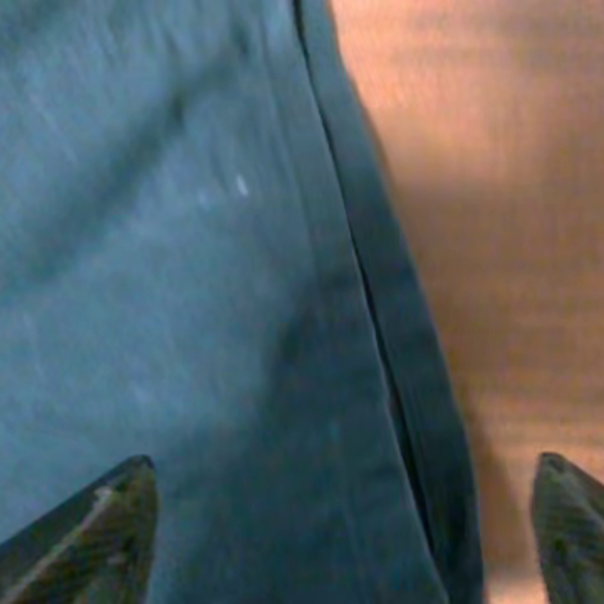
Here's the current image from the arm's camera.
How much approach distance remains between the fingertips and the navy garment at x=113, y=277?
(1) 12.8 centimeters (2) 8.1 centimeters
2

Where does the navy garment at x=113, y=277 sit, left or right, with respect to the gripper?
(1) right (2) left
2

